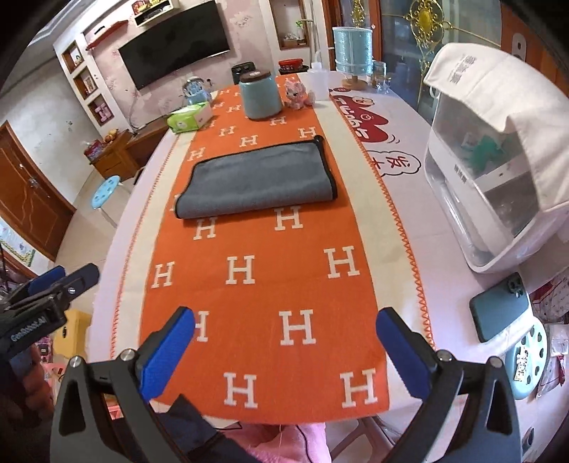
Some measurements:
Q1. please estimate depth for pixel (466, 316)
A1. ~222 millimeters.

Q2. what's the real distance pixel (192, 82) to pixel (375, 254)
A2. ~877 millimeters.

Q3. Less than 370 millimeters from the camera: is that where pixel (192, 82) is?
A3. No.

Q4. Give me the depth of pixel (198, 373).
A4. ~247 millimeters.

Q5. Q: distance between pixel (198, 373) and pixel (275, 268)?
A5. ~190 millimeters.

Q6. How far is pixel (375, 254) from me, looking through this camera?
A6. ~297 millimeters.

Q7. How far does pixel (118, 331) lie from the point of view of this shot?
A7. ~292 millimeters.

